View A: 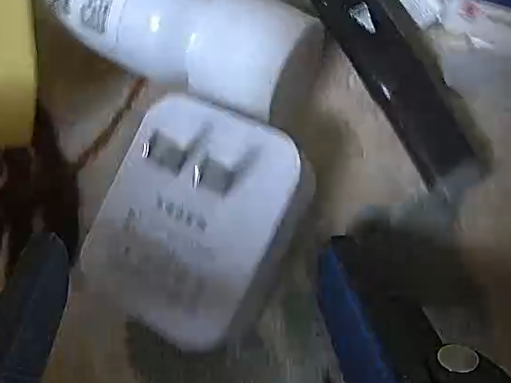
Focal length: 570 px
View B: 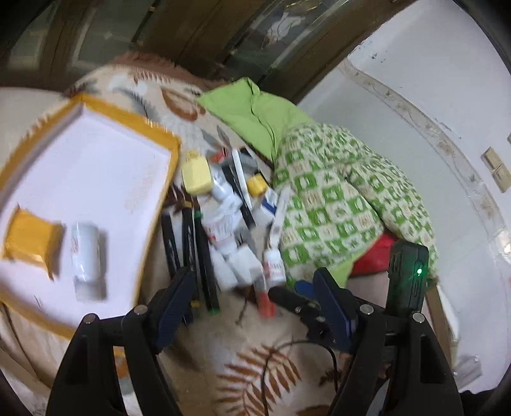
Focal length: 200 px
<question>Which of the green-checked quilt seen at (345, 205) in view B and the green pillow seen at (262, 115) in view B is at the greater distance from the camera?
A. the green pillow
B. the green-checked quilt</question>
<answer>A. the green pillow</answer>
